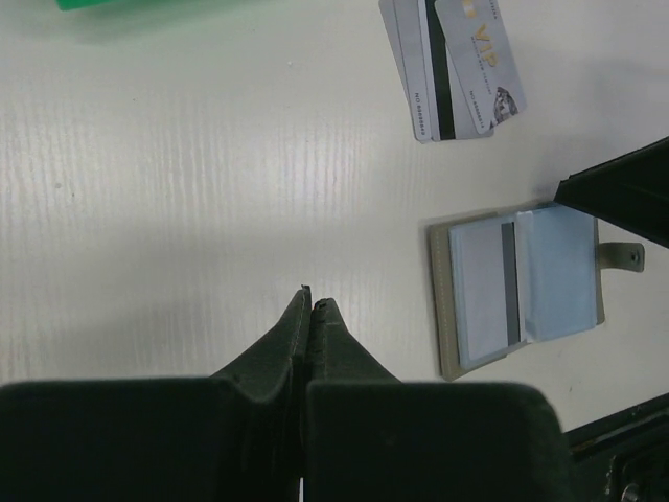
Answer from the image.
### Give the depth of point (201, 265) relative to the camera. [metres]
0.197 metres

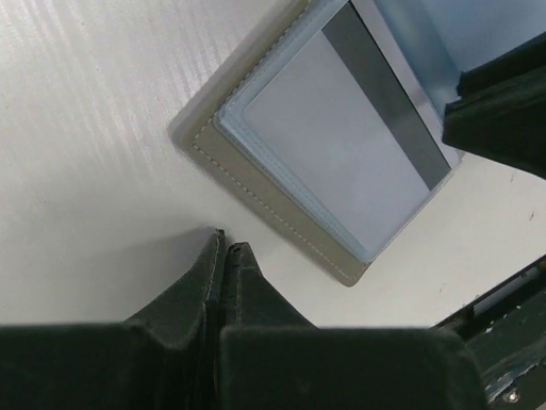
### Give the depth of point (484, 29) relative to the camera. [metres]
0.154 metres

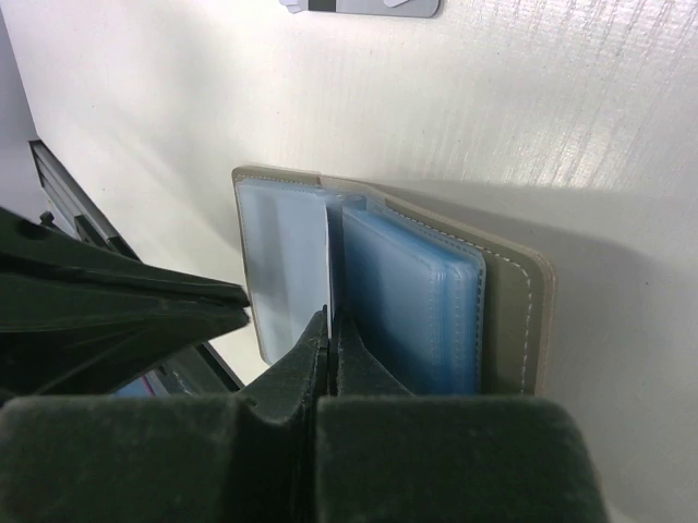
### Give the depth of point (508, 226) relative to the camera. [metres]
0.108 metres

